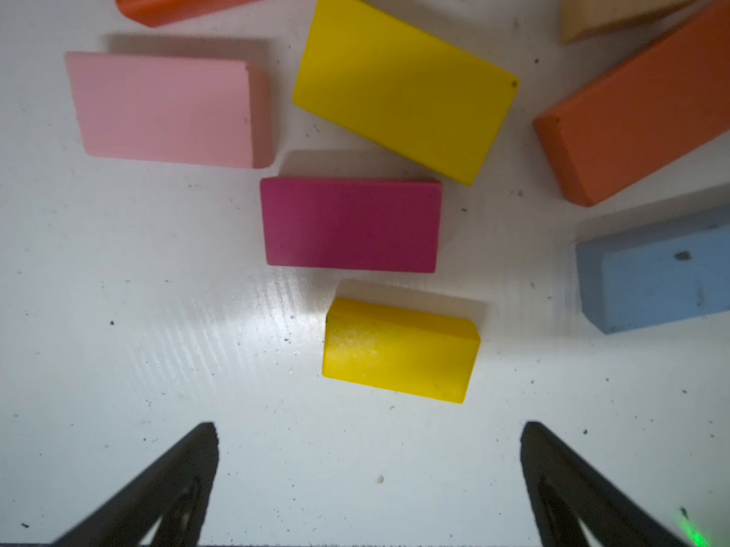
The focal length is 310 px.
Of the yellow block at (384, 80) and the wood block at (719, 69), the manipulator's fingertips sit nearer to the yellow block.
Getting the TCP in line with the pink block at (159, 109) takes 6.6 cm left and 8.7 cm up.
Along where the gripper points, the separation between its tips and the pink block at (159, 109) is 4.5 cm.
